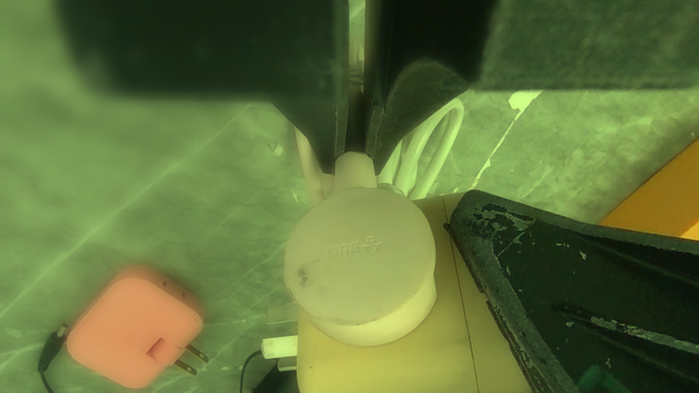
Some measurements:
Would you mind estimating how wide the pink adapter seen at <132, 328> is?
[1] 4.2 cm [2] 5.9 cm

2

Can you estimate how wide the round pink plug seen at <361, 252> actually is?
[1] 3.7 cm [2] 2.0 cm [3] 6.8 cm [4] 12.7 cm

1

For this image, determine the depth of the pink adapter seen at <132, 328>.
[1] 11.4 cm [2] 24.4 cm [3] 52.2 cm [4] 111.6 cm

2

